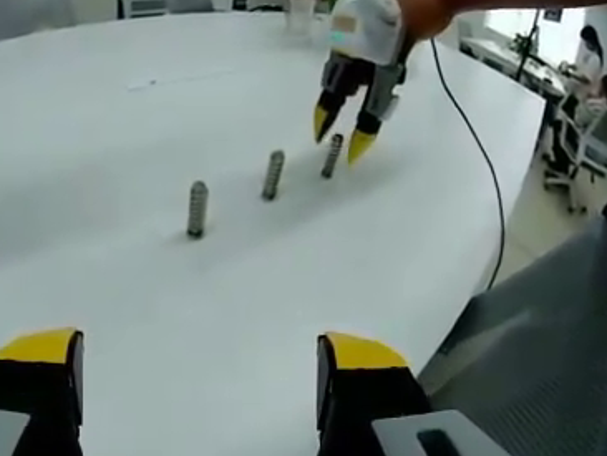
Estimate the camera's range to the point at (133, 252). Report lengths in inches. Answer: 11.1 in.
Depth reading at the point at (101, 450)? Report lengths in inches. Answer: 6.4 in.
If I'm looking through this camera, how far away is the point at (9, 184)? Report lengths in inches. Answer: 11.2 in.
If you measured straight from the point at (160, 319) to the point at (133, 252) with a ruler, what would you get? Report lengths in inches. Answer: 2.9 in.
Check whether the distance from the camera to the point at (209, 10) exceeds 40 in. Answer: Yes.
So how far is the point at (108, 179) from the point at (209, 10)? Report lengths in inches. Answer: 95.9 in.
